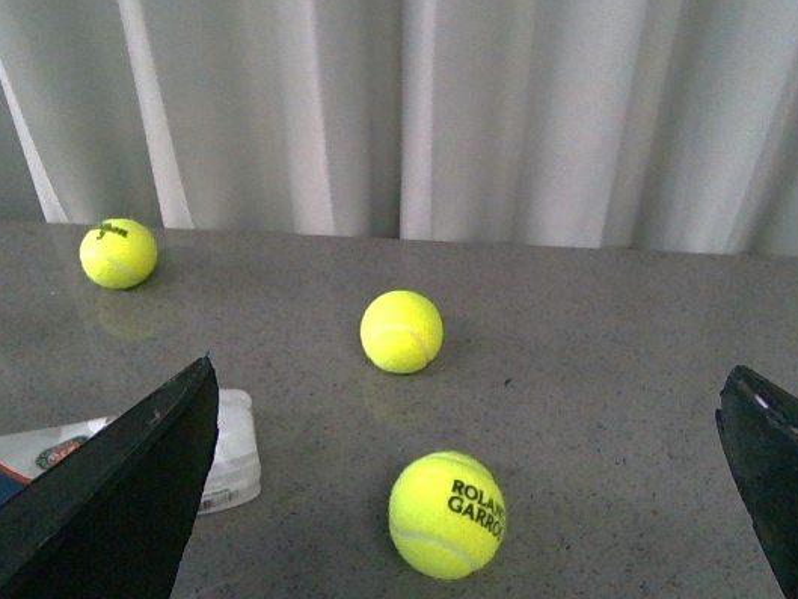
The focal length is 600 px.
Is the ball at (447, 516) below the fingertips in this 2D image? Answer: Yes.
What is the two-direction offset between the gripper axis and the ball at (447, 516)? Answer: Right by 1.2 cm, then down by 21.9 cm.
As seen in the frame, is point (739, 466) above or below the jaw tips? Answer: Below.
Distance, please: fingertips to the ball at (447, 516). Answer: Roughly 25.5 cm.
